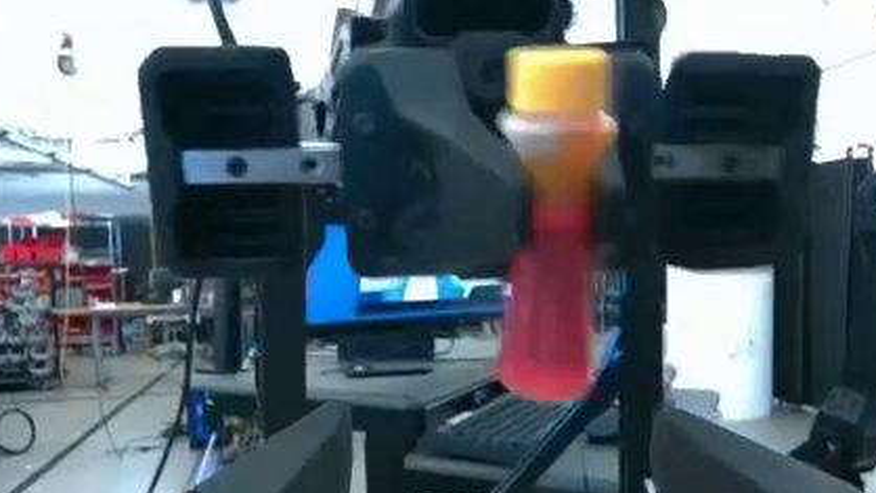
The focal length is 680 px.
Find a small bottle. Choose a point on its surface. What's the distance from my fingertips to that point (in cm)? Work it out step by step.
Where the fingertips would meet: pixel (504, 433), depth ≈ 11.0 cm
Small bottle: pixel (558, 129), depth ≈ 11.4 cm
Forward = object depth − fingertip depth = 11.4 − 11.0 = 0.4 cm
Right of the fingertips ≈ 0.9 cm
Down from the fingertips ≈ -5.0 cm
Straight-line distance = √(forward² + right² + down²) = √(0.4² + 0.9² + (-5.0)²) = 5.1 cm
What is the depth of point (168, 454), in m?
3.697
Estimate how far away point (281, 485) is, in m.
0.076
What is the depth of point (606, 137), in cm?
11.5
